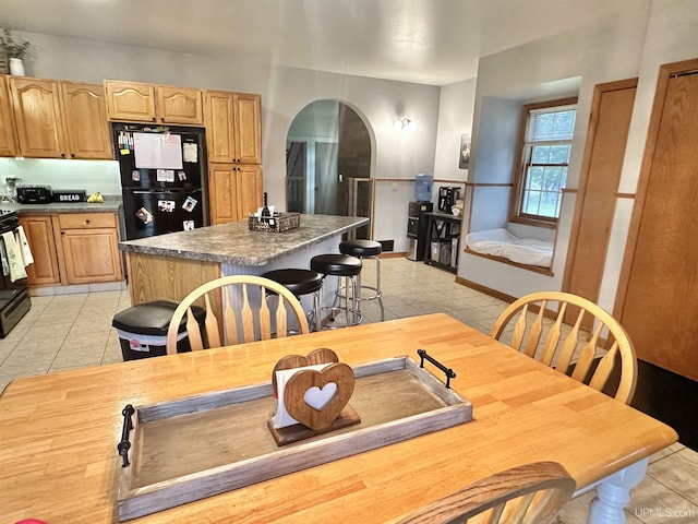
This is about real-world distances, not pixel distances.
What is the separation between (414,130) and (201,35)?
3.32 m

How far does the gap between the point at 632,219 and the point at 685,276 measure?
1.75 feet

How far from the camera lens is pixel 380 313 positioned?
385 cm

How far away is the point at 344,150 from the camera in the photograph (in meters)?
7.33

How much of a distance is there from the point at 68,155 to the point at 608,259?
210 inches

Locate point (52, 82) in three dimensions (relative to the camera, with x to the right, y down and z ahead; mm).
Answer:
(-2999, -1817, 3977)

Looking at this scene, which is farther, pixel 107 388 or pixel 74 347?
pixel 74 347

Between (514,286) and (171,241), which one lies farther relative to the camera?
(514,286)

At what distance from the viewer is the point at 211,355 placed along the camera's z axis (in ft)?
4.10

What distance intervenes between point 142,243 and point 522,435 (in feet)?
6.91

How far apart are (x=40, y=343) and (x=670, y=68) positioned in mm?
5049

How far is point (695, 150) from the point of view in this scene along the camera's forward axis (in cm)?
263

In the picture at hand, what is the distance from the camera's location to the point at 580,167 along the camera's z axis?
3518mm

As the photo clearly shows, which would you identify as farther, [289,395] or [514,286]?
[514,286]

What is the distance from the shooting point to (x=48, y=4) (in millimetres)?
3287

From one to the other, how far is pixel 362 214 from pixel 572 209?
3.26m

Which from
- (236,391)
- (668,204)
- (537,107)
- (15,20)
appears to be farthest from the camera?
(537,107)

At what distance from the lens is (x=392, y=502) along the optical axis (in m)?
0.71

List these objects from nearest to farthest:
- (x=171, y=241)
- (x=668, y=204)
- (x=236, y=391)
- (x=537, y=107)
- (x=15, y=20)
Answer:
(x=236, y=391) < (x=171, y=241) < (x=668, y=204) < (x=15, y=20) < (x=537, y=107)

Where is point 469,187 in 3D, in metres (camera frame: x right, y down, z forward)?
(1.47, -0.91, 4.78)

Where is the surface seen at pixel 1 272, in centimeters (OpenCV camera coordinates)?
(-289, 9, 327)

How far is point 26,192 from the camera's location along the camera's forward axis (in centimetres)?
412

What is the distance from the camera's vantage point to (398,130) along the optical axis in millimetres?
6031
